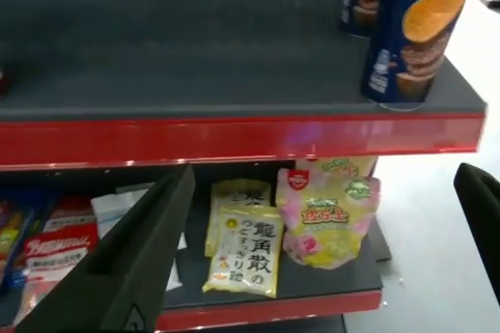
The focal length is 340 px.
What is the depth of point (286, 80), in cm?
33.3
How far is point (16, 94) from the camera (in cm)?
29.2
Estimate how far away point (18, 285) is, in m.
0.60
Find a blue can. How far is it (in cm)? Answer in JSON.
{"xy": [416, 22], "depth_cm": 25.4}
